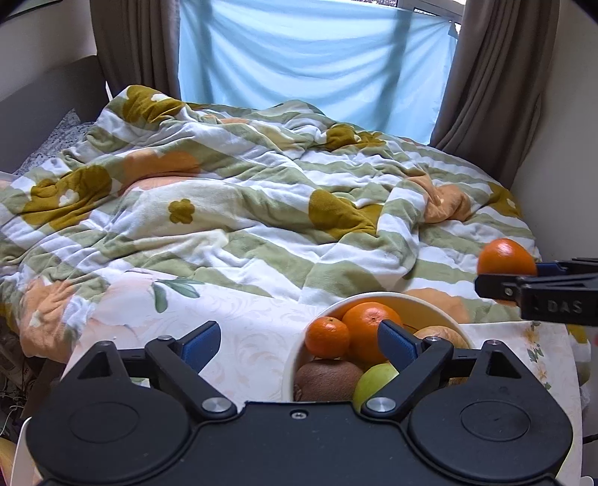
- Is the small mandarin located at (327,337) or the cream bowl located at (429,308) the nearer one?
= small mandarin
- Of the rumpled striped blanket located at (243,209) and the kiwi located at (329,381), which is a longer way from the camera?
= rumpled striped blanket
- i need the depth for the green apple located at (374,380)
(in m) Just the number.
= 0.172
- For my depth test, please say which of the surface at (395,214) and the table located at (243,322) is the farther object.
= surface at (395,214)
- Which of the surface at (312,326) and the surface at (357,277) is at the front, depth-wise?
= surface at (312,326)
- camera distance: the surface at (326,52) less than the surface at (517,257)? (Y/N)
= N
